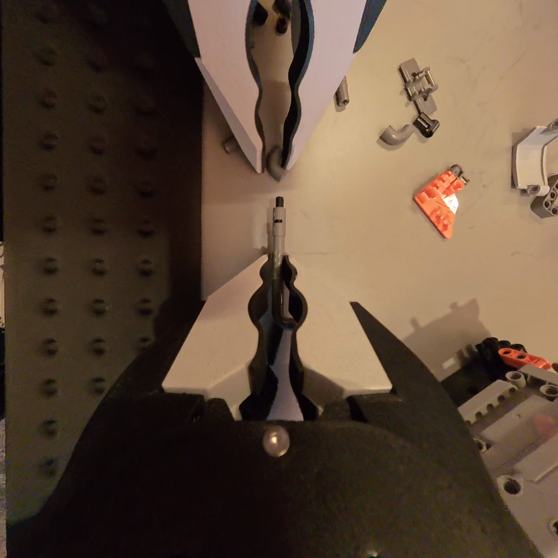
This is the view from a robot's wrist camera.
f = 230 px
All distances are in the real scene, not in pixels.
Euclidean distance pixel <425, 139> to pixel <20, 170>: 24.4 cm
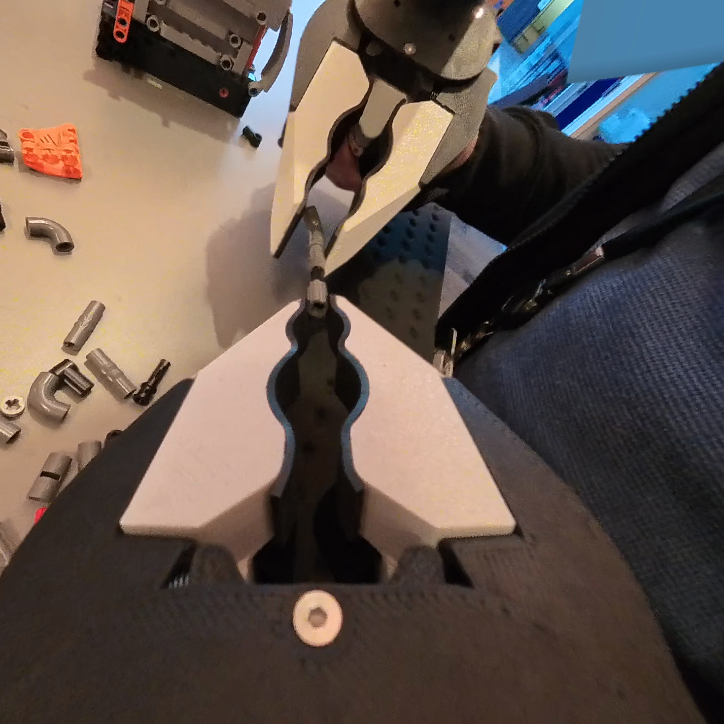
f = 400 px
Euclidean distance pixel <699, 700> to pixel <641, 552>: 4.3 cm
